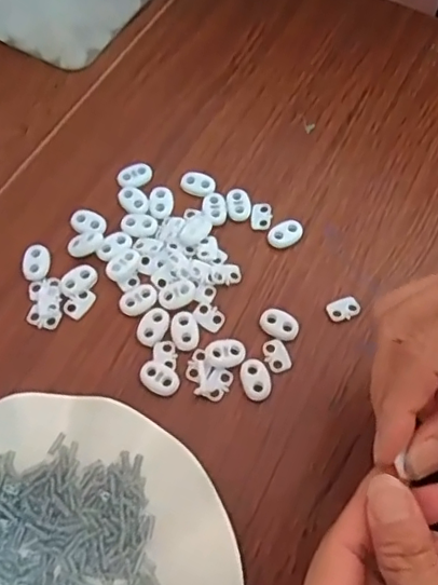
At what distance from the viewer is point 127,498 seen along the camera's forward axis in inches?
11.97

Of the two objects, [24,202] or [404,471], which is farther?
[24,202]

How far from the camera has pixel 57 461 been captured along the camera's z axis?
0.313m

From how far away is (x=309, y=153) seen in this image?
408mm

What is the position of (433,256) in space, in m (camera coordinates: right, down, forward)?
(0.134, -0.023, 0.374)

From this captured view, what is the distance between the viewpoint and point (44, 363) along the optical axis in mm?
348

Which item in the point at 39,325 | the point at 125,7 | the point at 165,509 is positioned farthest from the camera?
the point at 125,7

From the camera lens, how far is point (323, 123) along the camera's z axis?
1.364 ft

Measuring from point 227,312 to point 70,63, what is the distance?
226 mm

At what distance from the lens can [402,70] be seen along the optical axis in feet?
1.426

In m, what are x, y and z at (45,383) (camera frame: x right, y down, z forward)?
(-0.095, 0.050, 0.344)

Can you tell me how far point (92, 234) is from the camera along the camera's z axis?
37.2 centimetres

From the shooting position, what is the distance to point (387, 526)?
225 millimetres

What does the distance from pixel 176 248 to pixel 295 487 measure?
0.498ft

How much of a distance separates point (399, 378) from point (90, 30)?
348mm

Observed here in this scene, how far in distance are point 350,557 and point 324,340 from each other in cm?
14.1

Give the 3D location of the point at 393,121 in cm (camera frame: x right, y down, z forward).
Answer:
(12.4, -12.2, 41.9)

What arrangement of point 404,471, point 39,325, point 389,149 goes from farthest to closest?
point 389,149
point 39,325
point 404,471

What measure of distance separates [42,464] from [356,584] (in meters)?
0.164

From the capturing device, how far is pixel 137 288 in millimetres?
362

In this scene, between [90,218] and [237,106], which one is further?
[237,106]

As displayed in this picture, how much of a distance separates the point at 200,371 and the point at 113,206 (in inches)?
4.83
